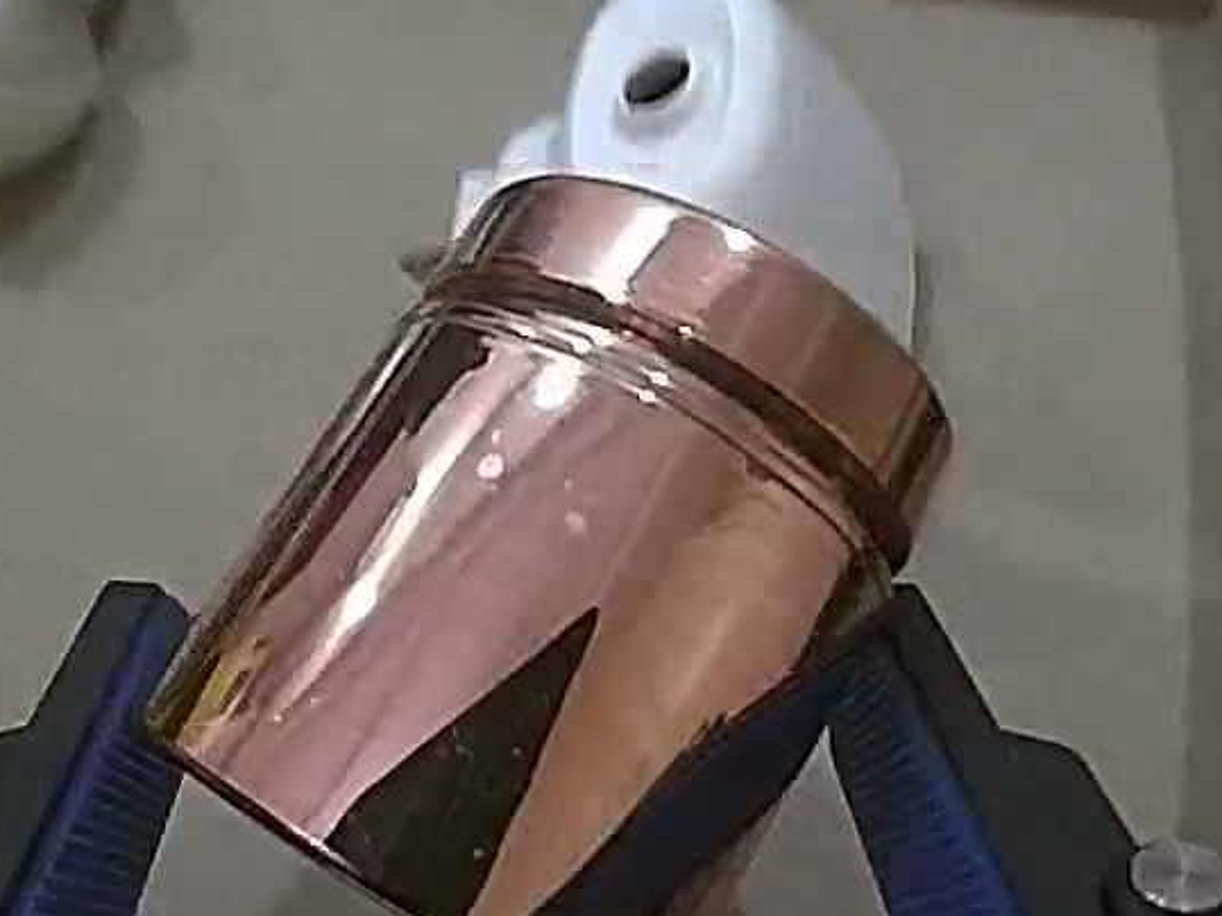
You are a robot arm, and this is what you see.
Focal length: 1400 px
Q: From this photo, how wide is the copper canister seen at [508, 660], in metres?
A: approx. 0.042 metres
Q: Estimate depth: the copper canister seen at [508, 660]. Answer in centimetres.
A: approx. 8.6 centimetres
